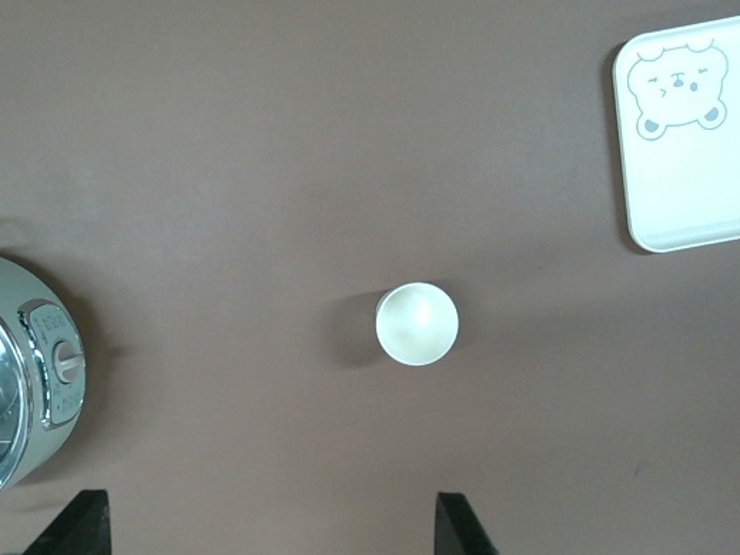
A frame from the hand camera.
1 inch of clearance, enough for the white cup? No.
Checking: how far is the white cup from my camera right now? Somewhere near 20.6 inches.
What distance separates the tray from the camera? 22.2 inches.
